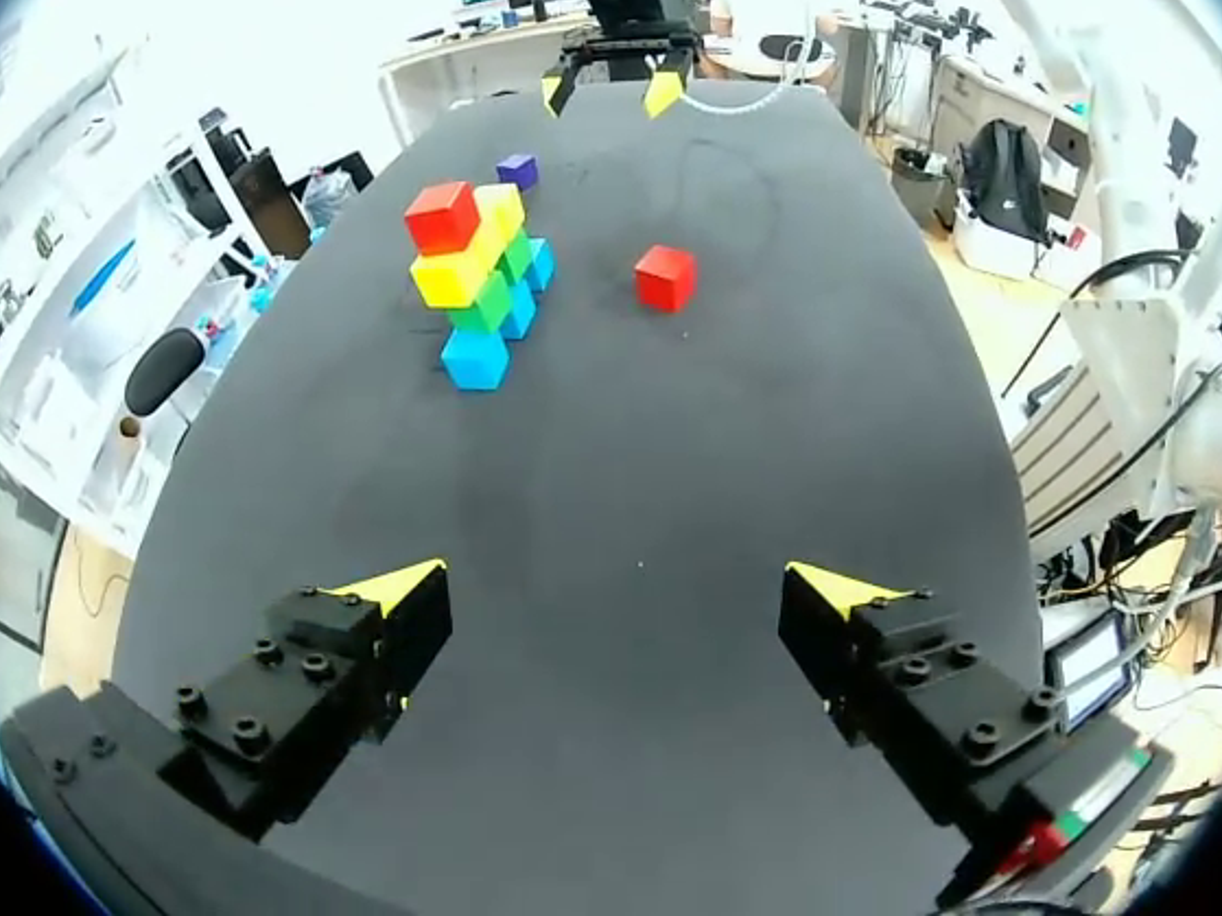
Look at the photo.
* **closer one (the purple cube at (517, 171), the green cube at (492, 304)):** the green cube
* **the blue cube at (473, 357) span across:** 1.7 inches
* **est. distance the red cube at (667, 272) to the blue cube at (473, 357):** 5.4 inches
